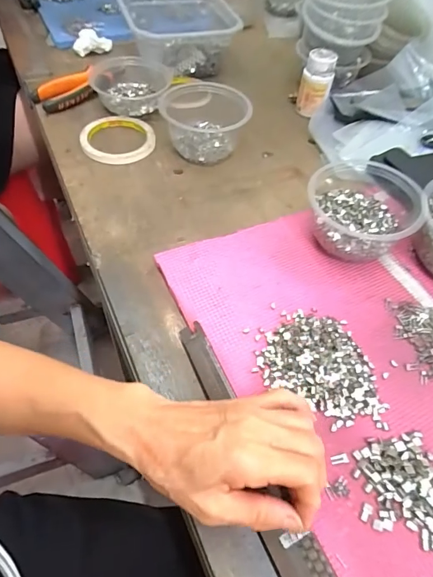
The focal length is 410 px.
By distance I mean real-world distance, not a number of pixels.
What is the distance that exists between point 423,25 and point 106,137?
554 millimetres

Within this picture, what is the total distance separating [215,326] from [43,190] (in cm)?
98.4

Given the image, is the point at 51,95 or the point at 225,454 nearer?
the point at 225,454

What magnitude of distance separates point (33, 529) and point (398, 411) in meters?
0.387

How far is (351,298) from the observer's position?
1.339 feet

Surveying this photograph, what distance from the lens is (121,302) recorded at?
40.0 centimetres

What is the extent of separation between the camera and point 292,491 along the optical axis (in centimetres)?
26.3

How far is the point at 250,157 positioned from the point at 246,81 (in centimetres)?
18.6

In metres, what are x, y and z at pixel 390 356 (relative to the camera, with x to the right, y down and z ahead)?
(0.158, 0.062, 0.369)

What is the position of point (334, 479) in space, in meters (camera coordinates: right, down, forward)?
(0.088, 0.142, 0.302)

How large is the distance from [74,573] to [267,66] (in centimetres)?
73.8

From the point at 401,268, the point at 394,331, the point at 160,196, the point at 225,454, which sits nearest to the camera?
the point at 225,454

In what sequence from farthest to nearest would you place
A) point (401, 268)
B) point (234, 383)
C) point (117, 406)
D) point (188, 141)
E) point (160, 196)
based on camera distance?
1. point (188, 141)
2. point (160, 196)
3. point (401, 268)
4. point (234, 383)
5. point (117, 406)

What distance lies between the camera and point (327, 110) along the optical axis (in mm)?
607

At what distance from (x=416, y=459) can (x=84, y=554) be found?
13.34 inches

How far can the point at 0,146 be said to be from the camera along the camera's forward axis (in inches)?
35.24

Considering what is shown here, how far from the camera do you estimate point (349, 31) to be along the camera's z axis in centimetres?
59.1

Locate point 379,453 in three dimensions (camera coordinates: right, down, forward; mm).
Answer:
(125, 127, 312)

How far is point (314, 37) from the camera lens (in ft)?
1.937

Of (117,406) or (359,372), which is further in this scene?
(359,372)

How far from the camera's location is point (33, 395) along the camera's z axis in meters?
0.285

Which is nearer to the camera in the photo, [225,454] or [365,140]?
[225,454]

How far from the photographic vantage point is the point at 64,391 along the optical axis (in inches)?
11.43
